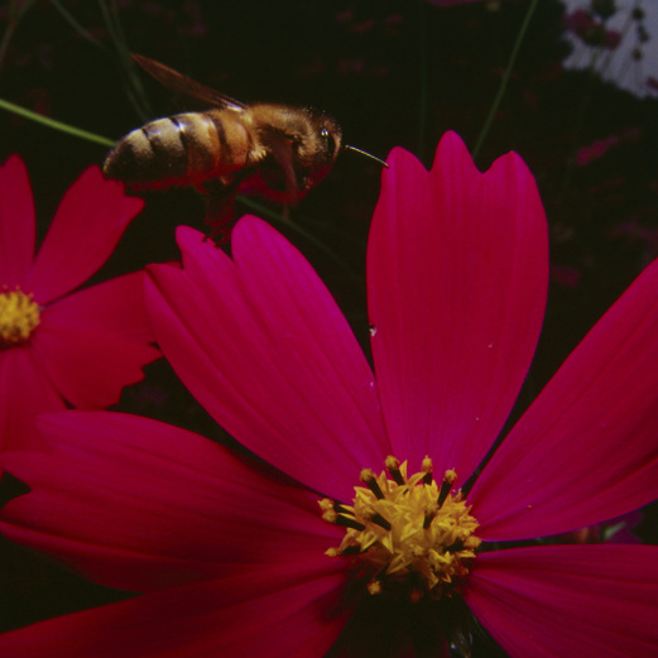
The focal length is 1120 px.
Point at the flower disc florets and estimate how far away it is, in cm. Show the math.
Position in the image: (407, 532)
Edge pixels: (322, 500), (469, 567)
Span in pixels = √((469 − 322)² + (567 − 500)²) = 162 px
Actual span ≈ 1.3 cm
Depth = focal length × actual span ÷ span in pixels = 1120 × 1.3 ÷ 162 = 9.0 cm
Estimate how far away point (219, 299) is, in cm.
9.3
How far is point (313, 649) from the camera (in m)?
0.086
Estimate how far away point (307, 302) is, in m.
0.095
